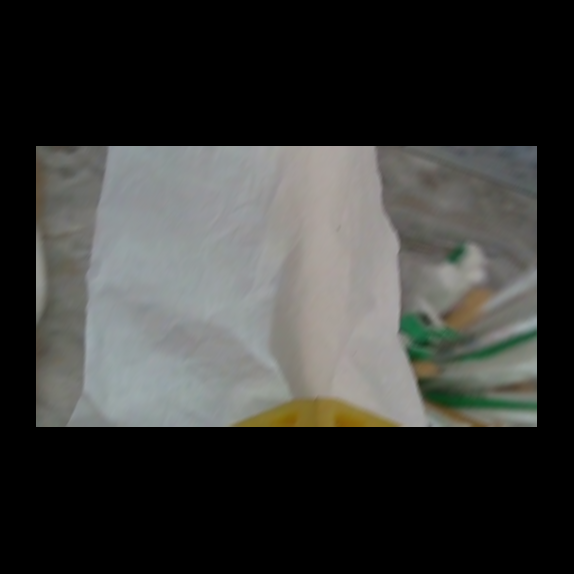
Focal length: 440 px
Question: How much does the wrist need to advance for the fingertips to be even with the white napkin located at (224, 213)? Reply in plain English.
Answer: About 3.4 cm, forward only.

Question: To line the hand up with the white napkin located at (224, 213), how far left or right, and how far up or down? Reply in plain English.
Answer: Move 2.2 cm left and 3.5 cm up.

